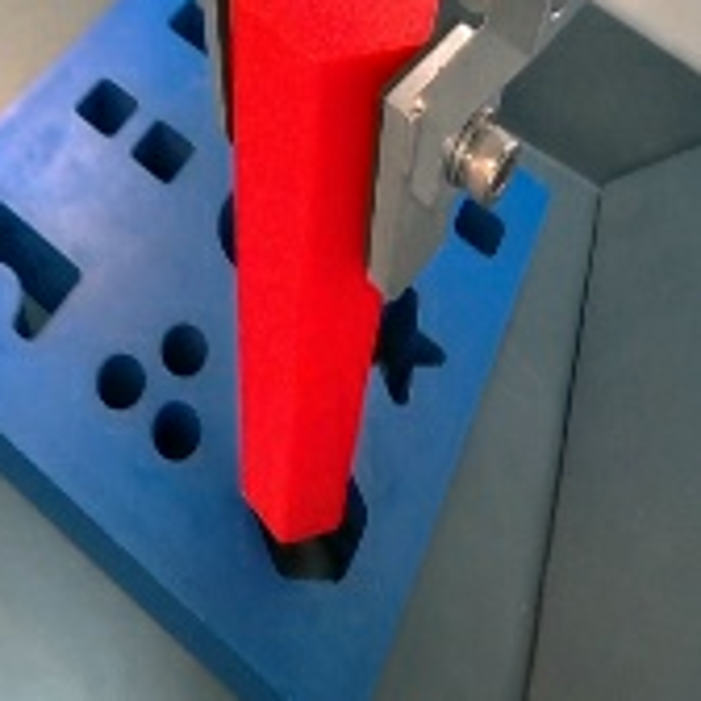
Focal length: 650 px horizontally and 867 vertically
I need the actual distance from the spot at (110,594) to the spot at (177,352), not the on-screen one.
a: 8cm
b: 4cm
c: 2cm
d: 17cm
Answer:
a
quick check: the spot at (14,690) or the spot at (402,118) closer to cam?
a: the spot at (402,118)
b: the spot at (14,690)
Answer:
a
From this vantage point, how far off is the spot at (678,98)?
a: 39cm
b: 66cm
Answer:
a
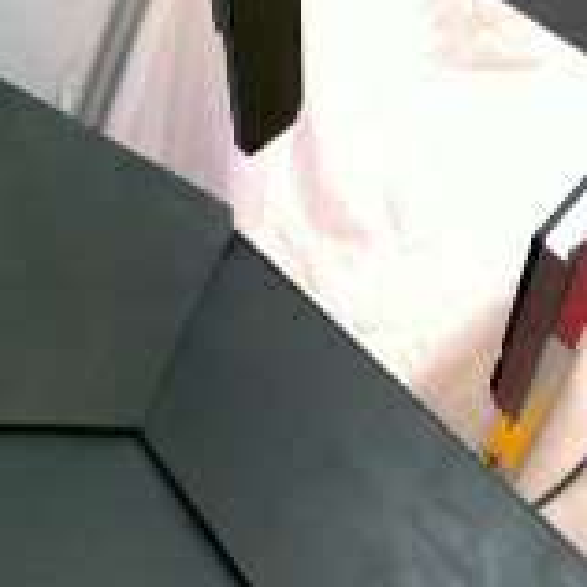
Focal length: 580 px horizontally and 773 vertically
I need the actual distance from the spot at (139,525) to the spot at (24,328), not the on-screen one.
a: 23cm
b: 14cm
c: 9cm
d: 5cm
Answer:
b
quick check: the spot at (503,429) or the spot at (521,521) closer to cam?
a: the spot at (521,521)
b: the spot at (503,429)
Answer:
a
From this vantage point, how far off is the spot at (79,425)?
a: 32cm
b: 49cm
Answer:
b
